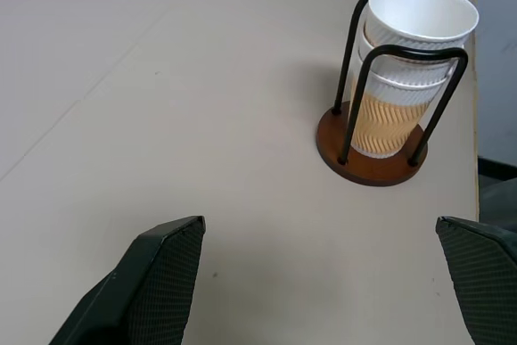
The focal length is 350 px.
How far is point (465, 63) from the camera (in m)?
0.224
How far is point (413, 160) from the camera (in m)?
0.309
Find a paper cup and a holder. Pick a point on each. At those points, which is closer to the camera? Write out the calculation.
Paper cup: pixel (422, 17), depth: about 25.3 cm
Holder: pixel (335, 128), depth: about 33.6 cm
Comparison: 25.3 < 33.6
Closer: paper cup
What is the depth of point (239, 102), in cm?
35.8
